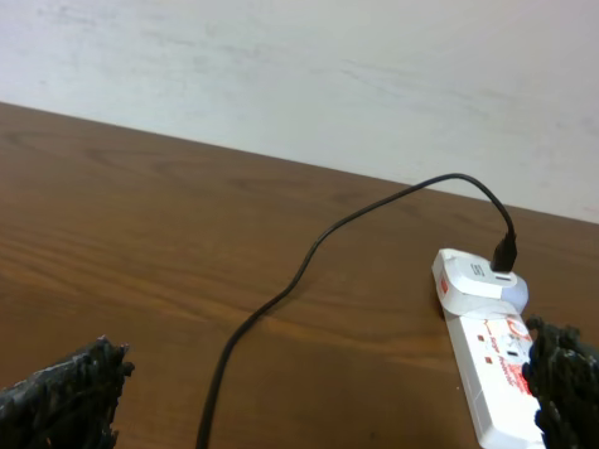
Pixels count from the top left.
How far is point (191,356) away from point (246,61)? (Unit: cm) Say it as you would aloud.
forty-one centimetres
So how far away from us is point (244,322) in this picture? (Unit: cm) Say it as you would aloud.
thirty-three centimetres
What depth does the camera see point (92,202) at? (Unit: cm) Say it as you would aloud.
forty-five centimetres
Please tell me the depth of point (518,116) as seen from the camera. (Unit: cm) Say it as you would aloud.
fifty-five centimetres
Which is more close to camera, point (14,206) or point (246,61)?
point (14,206)
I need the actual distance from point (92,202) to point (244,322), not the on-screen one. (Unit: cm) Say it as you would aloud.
twenty-four centimetres
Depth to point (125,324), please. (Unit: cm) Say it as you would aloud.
thirty-one centimetres
